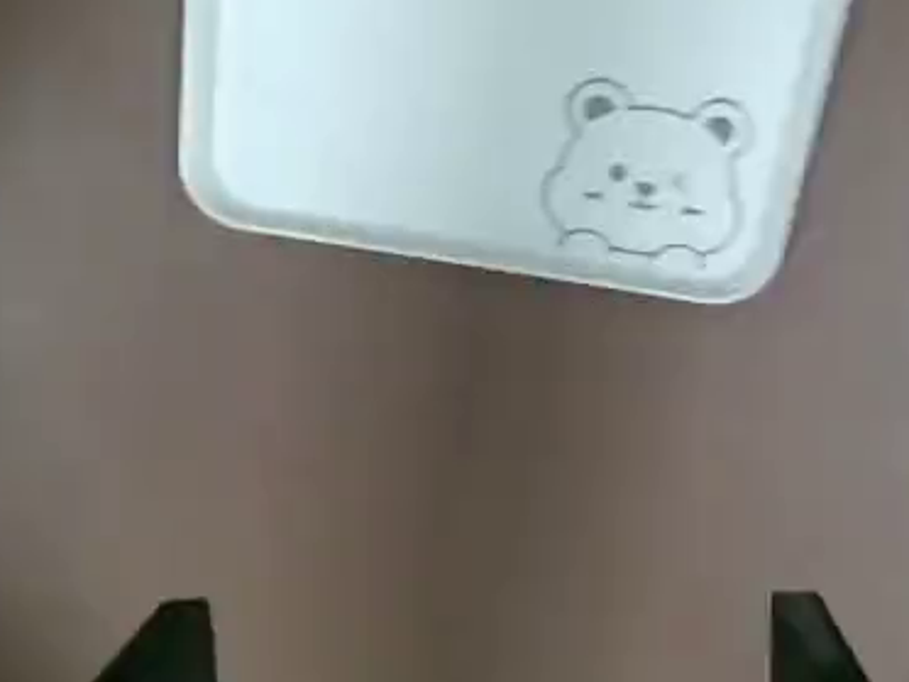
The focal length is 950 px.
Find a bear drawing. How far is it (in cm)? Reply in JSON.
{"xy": [638, 184], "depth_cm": 48.6}
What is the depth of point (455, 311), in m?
0.512
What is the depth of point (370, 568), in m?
0.568
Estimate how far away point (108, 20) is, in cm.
46.4
